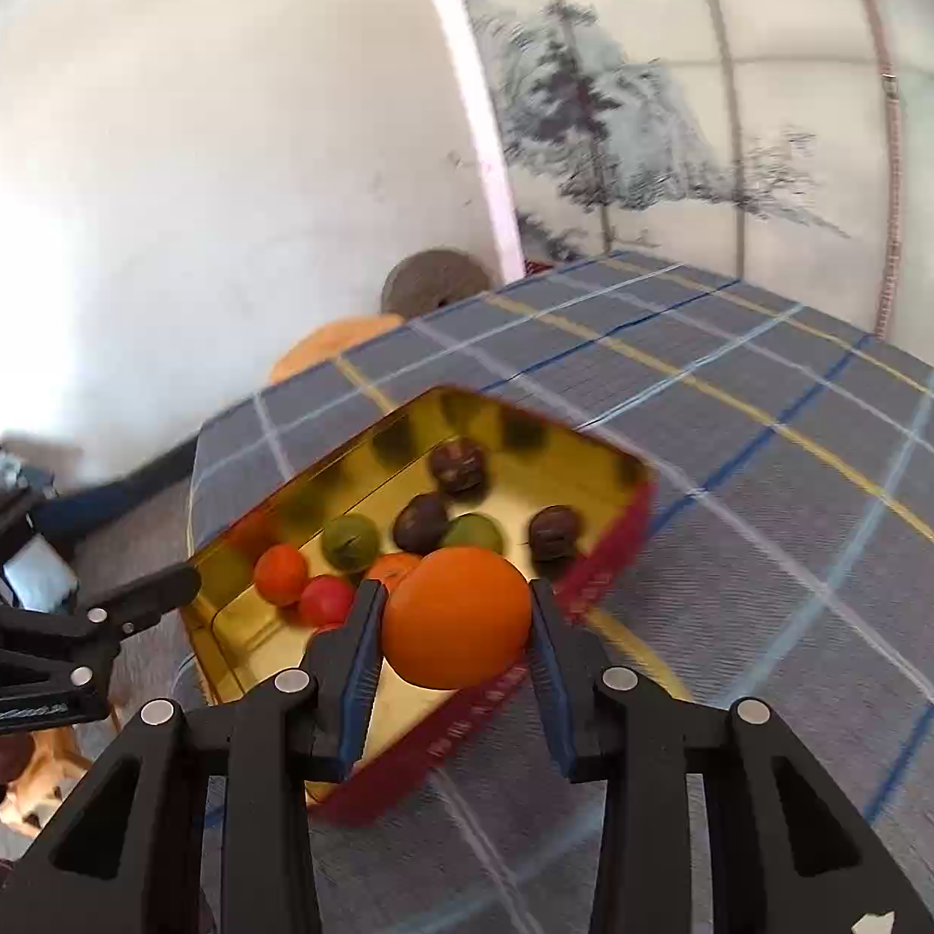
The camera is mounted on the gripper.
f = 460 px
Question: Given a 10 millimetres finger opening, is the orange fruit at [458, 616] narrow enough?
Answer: no

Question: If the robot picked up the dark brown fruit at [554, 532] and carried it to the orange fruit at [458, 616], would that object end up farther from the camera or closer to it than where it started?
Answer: closer

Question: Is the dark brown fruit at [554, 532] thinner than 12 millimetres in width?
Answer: no

